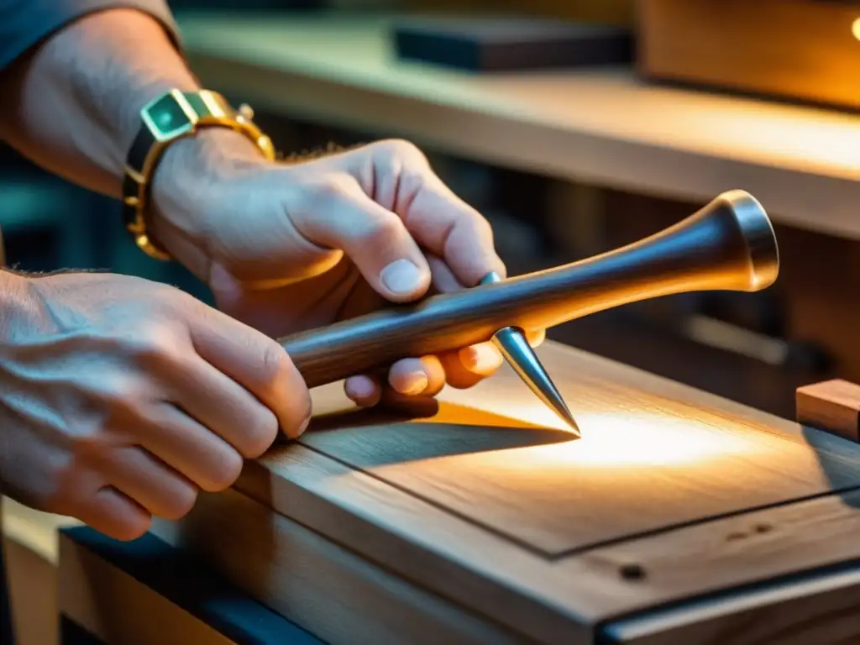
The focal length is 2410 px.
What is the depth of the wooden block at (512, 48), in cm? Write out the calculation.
Edges: (393, 44), (633, 44)
True size ≈ 12.6 cm
Size in the image = 633 - 393 = 240 px
Distance from the camera = focal length * true size / size in the image = 2410 * 12.6 / 240 = 126.5 cm
